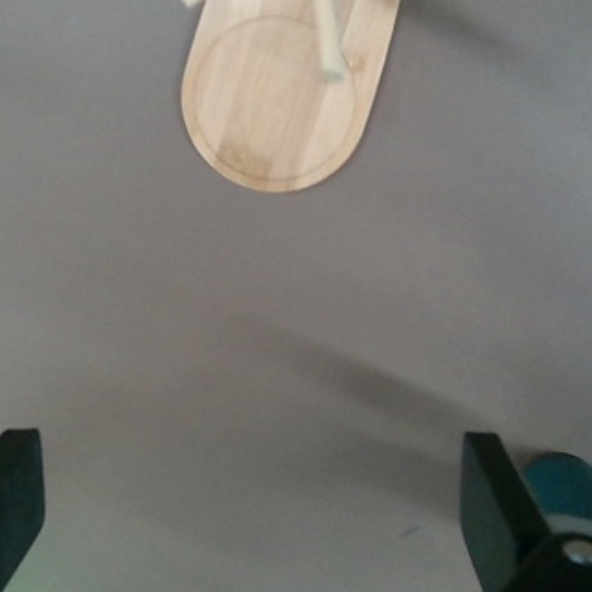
Input: State the lateral offset of the cup near (589, 499) with respect to the gripper tips. (Unit: metres)
Output: Right by 0.225 m
Input: State the lateral offset of the rack near (291, 67) with respect to the gripper tips. (Unit: metres)
Output: Right by 0.006 m
Input: Estimate how much forward motion is left before the fingertips draw level with the cup near (589, 499). (Unit: metres)
Output: Around 0.342 m
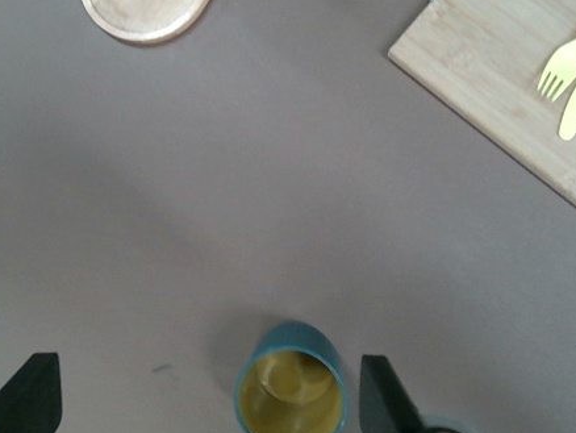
Input: State the lateral offset of the cup near (288, 398) with respect to the gripper tips. (Unit: metres)
Output: Right by 0.050 m
Input: Estimate how much forward motion is left before the fingertips draw level with the cup near (288, 398). (Unit: metres)
Output: Around 0.265 m
